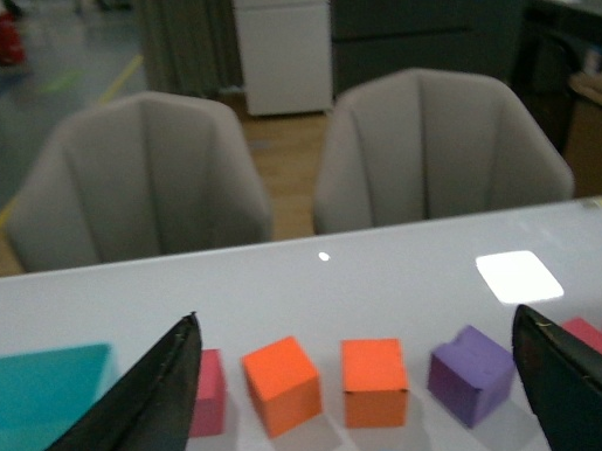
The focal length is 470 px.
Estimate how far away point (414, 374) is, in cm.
50.4
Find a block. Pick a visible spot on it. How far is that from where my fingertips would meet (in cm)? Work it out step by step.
Where the fingertips would meet: pixel (341, 309), depth ≈ 10.2 cm
Block: pixel (283, 380), depth ≈ 43.7 cm
Forward = object depth − fingertip depth = 43.7 − 10.2 = 33.5 cm
Right of the fingertips ≈ -2.5 cm
Down from the fingertips ≈ 13.7 cm
Distance = √(forward² + right² + down²) = √(33.5² + (-2.5)² + 13.7²) = 36.3 cm
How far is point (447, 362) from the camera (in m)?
0.442
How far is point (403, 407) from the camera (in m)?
0.434
